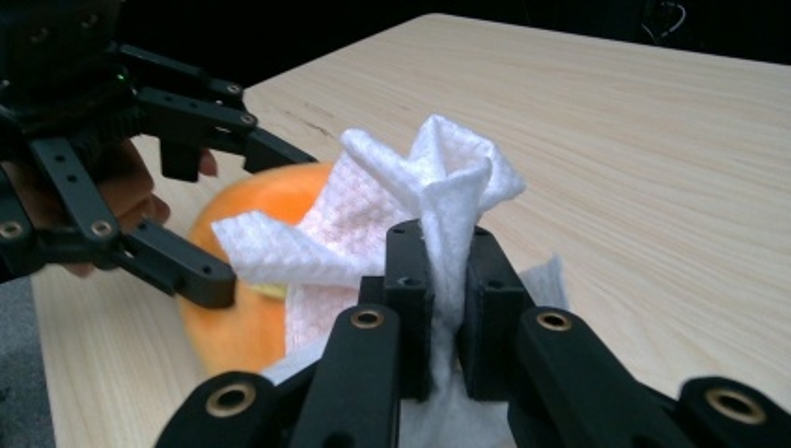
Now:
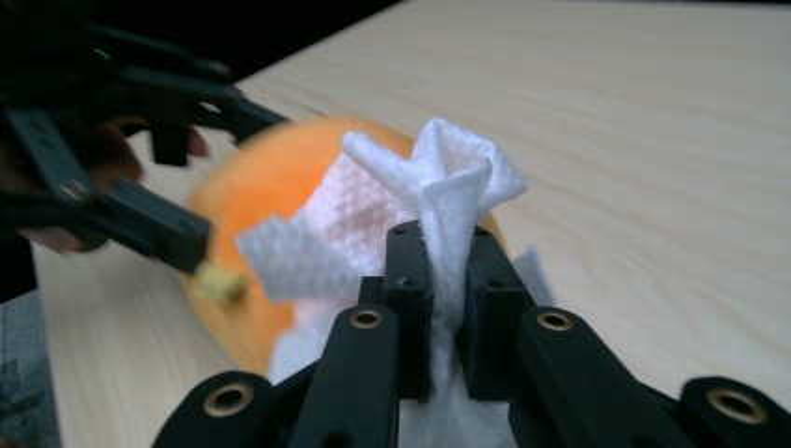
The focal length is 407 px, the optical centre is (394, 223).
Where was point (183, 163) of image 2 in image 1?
[194, 179]
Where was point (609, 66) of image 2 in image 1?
[599, 103]
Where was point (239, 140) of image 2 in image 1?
[254, 169]
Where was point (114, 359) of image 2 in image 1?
[111, 368]
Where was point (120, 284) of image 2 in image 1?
[117, 292]
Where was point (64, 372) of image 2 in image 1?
[59, 379]
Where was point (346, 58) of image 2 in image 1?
[347, 75]
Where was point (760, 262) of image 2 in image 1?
[729, 304]
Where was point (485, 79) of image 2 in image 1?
[483, 107]
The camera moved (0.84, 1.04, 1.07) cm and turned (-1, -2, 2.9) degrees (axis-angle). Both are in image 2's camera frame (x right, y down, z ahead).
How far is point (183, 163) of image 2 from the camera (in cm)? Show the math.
Match in image 1: (194, 179)
Lens distortion: small
Corrected for the turn = (194, 179) rotated by (1, 2, -2.9) degrees = (209, 182)
Shift in x = 209 - 183 = 26 px
Pixels from centre = 209 - 394 = -185 px
Depth = (focal length × move right - pixels from centre × move ahead) / shift = (407 × 0.84 - (-185) × 1.07) / 26 = (341.88 - (-197.95)) / 26 = 539.83 / 26 = 20.8 cm
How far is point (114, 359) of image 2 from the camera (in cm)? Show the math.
Match in image 1: (111, 368)
Lens distortion: small
Corrected for the turn = (111, 368) rotated by (1, 2, -2.9) degrees = (140, 370)
Shift in x = 140 - 114 = 26 px
Pixels from centre = 140 - 394 = -254 px
Depth = (focal length × move right - pixels from centre × move ahead) / shift = (407 × 0.84 - (-254) × 1.07) / 26 = (341.88 - (-271.78)) / 26 = 613.66 / 26 = 23.6 cm
